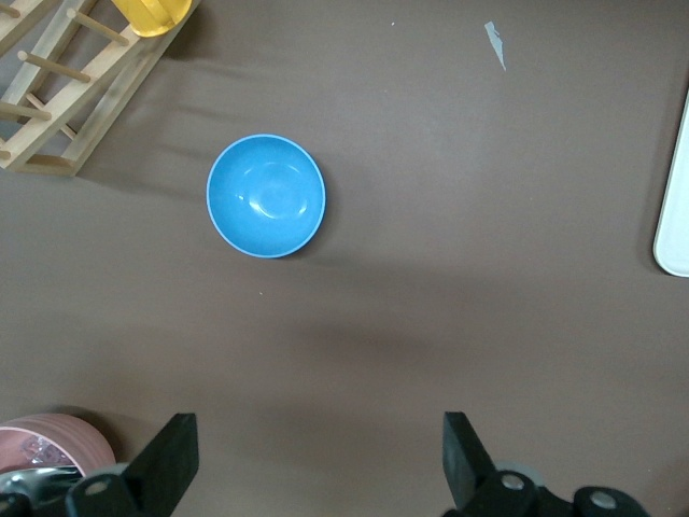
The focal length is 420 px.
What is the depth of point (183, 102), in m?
0.503
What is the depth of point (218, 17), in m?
0.482
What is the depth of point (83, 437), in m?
0.532
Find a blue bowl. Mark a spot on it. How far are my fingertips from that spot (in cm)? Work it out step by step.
Where the fingertips would meet: pixel (321, 421), depth: about 16.4 cm
Blue bowl: pixel (266, 194), depth: about 49.6 cm
Forward = object depth - fingertip depth = 49.6 - 16.4 = 33.2 cm
Right of the fingertips: about -8.7 cm
Down from the fingertips: about -14.4 cm
Total distance = sqrt(forward^2 + right^2 + down^2) = sqrt(33.2^2 + (-8.7)^2 + (-14.4)^2) = 37.2 cm
